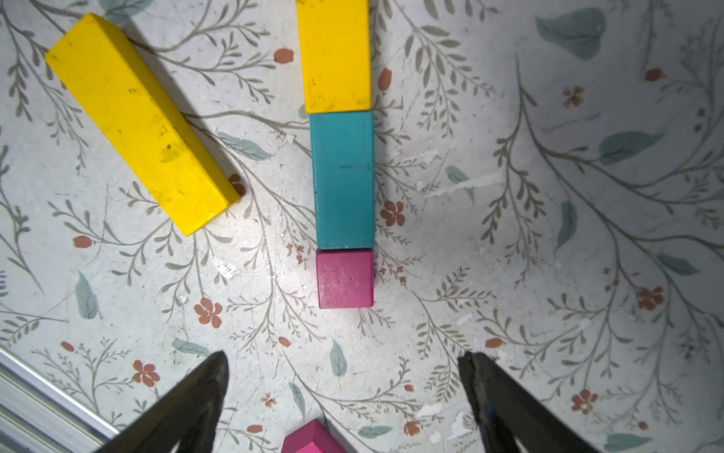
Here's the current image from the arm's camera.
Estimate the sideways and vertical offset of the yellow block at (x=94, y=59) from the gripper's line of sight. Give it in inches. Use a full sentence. Relative to where the gripper currently aims, the yellow block at (x=94, y=59) lies 4.4 inches to the left and 3.9 inches up.
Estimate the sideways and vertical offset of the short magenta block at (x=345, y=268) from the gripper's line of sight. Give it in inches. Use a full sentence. Relative to where the gripper currently aims, the short magenta block at (x=345, y=268) lies 0.2 inches to the left and 0.4 inches up.
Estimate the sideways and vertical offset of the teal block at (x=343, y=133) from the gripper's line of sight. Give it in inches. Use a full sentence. Relative to where the gripper currently aims, the teal block at (x=343, y=133) lies 0.2 inches to the left and 2.8 inches up.
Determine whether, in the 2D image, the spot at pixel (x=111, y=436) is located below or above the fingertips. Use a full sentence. In the 2D image, the spot at pixel (x=111, y=436) is below the fingertips.
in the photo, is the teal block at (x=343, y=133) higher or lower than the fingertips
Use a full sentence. The teal block at (x=343, y=133) is higher in the photo.
